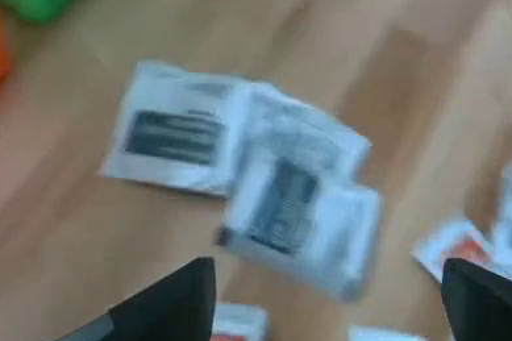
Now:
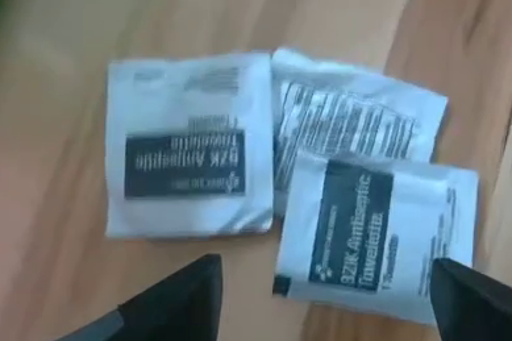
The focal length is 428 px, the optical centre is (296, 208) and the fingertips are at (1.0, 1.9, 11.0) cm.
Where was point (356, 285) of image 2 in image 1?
[279, 248]
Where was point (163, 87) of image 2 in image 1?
[174, 85]
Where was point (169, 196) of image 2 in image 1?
[157, 156]
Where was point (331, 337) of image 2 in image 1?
[252, 283]
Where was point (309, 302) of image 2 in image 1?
[242, 252]
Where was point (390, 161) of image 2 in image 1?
[320, 170]
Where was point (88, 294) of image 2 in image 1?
[69, 214]
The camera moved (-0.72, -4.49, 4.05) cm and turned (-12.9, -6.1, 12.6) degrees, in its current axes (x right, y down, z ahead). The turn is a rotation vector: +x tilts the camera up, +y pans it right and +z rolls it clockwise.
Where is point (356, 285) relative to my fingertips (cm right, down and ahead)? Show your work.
In image 1: (279, 248)
Lens distortion: small
Corrected for the turn = (279, 248) rotated by (12.9, 6.1, -12.6) degrees = (323, 150)
Parallax in y = 150 - 285 = -135 px
Pixels from centre = 150 - 208 = -58 px
Depth = (focal length * move down - pixels from centre * move ahead) / parallax = (428 * (-4.49) - (-58) * 4.05) / (-135) = (-1921.72 - (-234.9)) / (-135) = -1686.82 / (-135) = 12.5 cm
Right of the camera = (x - centre x) * depth / focal length = (356 - 296) * 12.5 / 428 = 1.8 cm
Down from the camera = (y - centre y) * depth / focal length = (285 - 208) * 12.5 / 428 = 2.2 cm
Offset = (right, down, depth) - fingertips = (1.8, 2.2, 12.5) - (1.0, 1.9, 11.0) = (0.8, 0.3, 1.5) cm
If I closed now, would that point be between the fingertips? maybe
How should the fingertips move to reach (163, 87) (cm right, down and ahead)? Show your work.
In image 1: (174, 85)
Lens distortion: small
Corrected for the turn = (174, 85) rotated by (12.9, 6.1, -12.6) degrees = (177, 5)
Parallax in y = 5 - 87 = -82 px
Pixels from centre = 5 - 208 = -203 px
Depth = (focal length * move down - pixels from centre * move ahead) / parallax = (428 * (-4.49) - (-203) * 4.05) / (-82) = (-1921.72 - (-822.15)) / (-82) = -1099.57 / (-82) = 13.4 cm
Right of the camera = (x - centre x) * depth / focal length = (163 - 296) * 13.4 / 428 = -4.2 cm
Down from the camera = (y - centre y) * depth / focal length = (87 - 208) * 13.4 / 428 = -3.8 cm
Offset = (right, down, depth) - fingertips = (-4.2, -3.8, 13.4) - (1.0, 1.9, 11.0) = (-5.2, -5.7, 2.4) cm
If I closed now, would that point be between the fingertips? no
